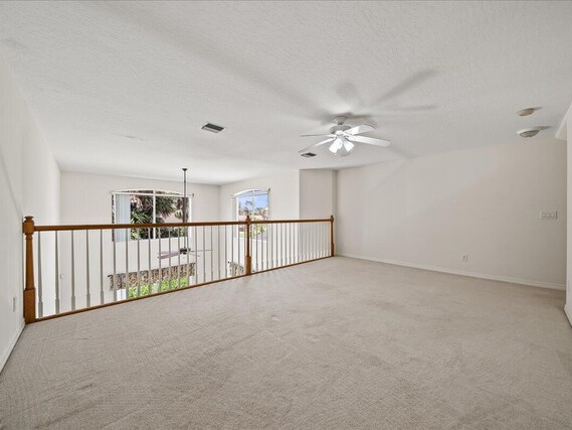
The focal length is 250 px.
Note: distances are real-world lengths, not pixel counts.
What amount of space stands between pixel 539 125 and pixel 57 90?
5221mm

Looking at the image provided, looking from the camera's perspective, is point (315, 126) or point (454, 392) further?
point (315, 126)

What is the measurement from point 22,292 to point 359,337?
301 cm

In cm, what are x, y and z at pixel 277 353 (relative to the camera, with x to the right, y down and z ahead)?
(-5, 102, 186)

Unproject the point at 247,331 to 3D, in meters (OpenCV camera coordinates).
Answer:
(-0.32, 1.02, 2.22)

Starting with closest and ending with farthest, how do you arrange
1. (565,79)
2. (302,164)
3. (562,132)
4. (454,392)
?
(454,392), (565,79), (562,132), (302,164)

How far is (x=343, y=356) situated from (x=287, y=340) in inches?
18.6

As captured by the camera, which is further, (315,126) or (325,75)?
(315,126)

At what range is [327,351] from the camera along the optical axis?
188 centimetres

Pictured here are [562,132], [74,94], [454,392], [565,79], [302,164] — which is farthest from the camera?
[302,164]

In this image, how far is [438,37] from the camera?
1.56m

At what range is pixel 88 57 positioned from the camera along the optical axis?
1871 millimetres

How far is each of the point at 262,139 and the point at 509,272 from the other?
4285 millimetres

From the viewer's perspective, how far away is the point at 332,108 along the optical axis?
262 centimetres

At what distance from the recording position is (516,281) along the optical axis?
3.65 metres

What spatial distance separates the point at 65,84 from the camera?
2246 millimetres

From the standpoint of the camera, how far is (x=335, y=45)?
1.67 m

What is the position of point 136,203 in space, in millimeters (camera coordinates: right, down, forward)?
(-4378, -323, 7682)

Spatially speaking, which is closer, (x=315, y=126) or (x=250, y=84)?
(x=250, y=84)

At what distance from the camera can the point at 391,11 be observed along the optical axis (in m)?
1.39

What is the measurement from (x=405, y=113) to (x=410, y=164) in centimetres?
245

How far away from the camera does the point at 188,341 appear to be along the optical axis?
206cm

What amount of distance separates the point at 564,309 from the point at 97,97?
523 cm
